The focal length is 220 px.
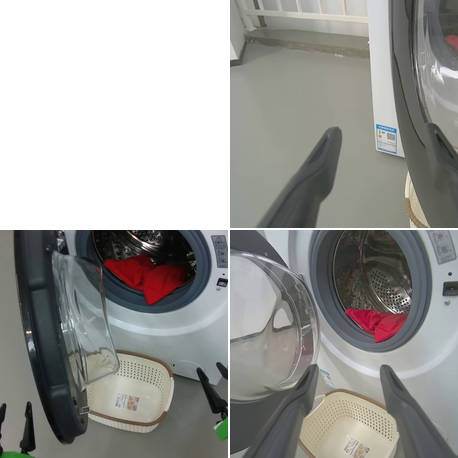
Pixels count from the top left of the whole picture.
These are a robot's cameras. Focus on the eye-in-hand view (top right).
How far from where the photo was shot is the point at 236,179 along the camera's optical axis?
28.34 inches

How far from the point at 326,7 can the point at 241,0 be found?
0.592 meters

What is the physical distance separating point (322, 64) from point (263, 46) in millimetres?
590

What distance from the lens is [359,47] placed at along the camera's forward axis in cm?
122.2

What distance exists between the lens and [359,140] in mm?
764

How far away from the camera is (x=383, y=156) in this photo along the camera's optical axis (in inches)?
27.13

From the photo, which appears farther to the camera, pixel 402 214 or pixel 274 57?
pixel 274 57

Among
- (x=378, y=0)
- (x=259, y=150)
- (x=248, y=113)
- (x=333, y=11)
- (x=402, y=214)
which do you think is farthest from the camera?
(x=333, y=11)

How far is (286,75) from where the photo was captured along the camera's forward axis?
1.232m

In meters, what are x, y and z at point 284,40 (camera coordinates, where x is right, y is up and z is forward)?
(-0.383, 0.477, 1.441)

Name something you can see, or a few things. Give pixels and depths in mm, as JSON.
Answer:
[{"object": "railing", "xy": [317, 16], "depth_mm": 1281}]

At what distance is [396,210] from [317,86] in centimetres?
72.1

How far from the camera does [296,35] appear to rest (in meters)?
1.448

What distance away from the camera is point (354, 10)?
3.830 ft

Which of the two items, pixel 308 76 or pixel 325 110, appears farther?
pixel 308 76

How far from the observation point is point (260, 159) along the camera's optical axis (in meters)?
0.773

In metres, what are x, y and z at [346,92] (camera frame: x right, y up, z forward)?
(0.013, 0.101, 1.019)

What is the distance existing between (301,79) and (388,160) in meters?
0.701
